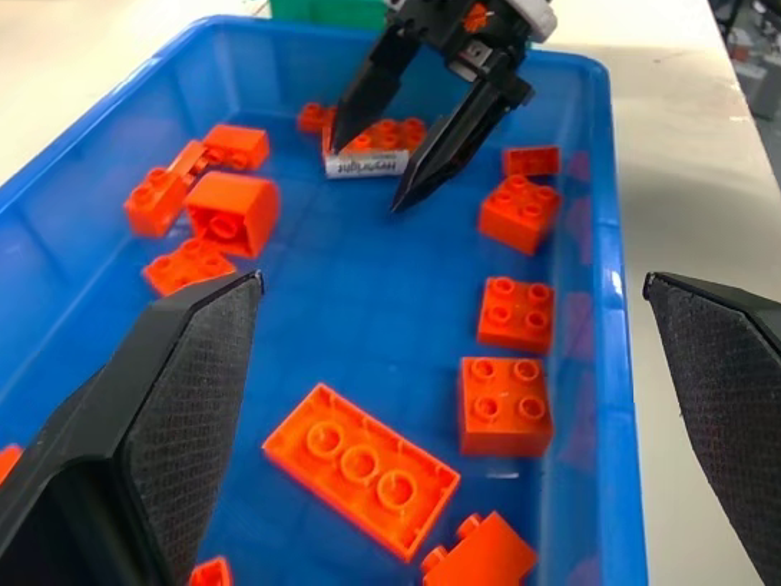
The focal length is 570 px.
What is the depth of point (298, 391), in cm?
21.1
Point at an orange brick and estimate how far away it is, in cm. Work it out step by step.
Location: (393, 489)
Endpoints: (289, 418), (434, 519)
Apparent size = √((434 − 289)² + (519 − 418)²) = 177 px
Physical size ≈ 5.7 cm
Distance = focal length × physical size / apparent size = 570 × 5.7 / 177 = 18.4 cm
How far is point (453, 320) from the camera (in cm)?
23.6
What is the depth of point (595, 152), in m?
0.237
